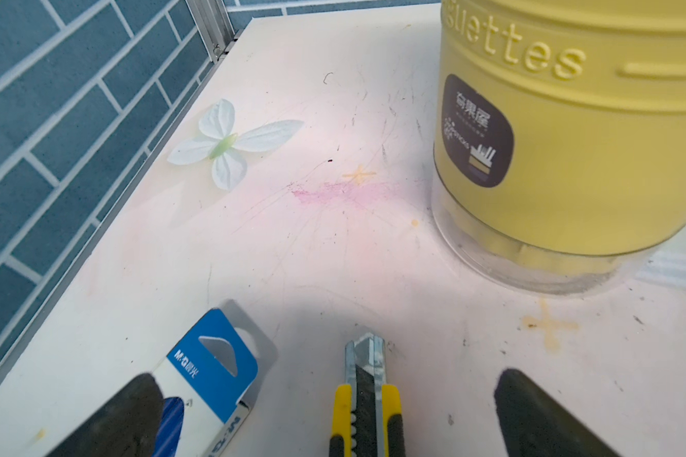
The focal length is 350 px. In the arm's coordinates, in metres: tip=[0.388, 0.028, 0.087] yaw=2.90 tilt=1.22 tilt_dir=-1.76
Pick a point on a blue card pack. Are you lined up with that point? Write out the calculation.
Blue card pack: at (213, 366)
Spot straight below the gripper: (351, 424)
Error right in the image ≈ -0.063 m
Error up in the image ≈ 0.023 m
Image right, in the arm's axes = (cos(yaw), sin(yaw)) = (cos(2.90), sin(2.90)) = (-0.971, 0.239)
Image up, in the arm's axes = (-sin(yaw), cos(yaw)) = (-0.239, -0.971)
Move = error right × image right + error up × image up = -0.063 × (-0.971, 0.239) + 0.023 × (-0.239, -0.971) = (0.056, -0.037) m
Target = tip + move = (0.388, 0.028) + (0.056, -0.037) = (0.444, -0.009) m
Distance to move = √(0.056² + (-0.037)²) = 0.067 m
Lined up (within 0.02 m)? 0.067 ≥ 0.02, so no
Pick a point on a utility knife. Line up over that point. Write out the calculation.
Utility knife: at (365, 405)
Spot straight below the gripper: (351, 424)
Error right in the image ≈ 0.007 m
Error up in the image ≈ 0.007 m
Image right, in the arm's axes = (cos(yaw), sin(yaw)) = (cos(2.90), sin(2.90)) = (-0.971, 0.239)
Image up, in the arm's axes = (-sin(yaw), cos(yaw)) = (-0.239, -0.971)
Move = error right × image right + error up × image up = 0.007 × (-0.971, 0.239) + 0.007 × (-0.239, -0.971) = (-0.008, -0.005) m
Target = tip + move = (0.388, 0.028) + (-0.008, -0.005) = (0.380, 0.023) m
Distance to move = √((-0.008)² + (-0.005)²) = 0.009 m
Already lined up (within 0.02 m)? 0.009 < 0.02, so yes
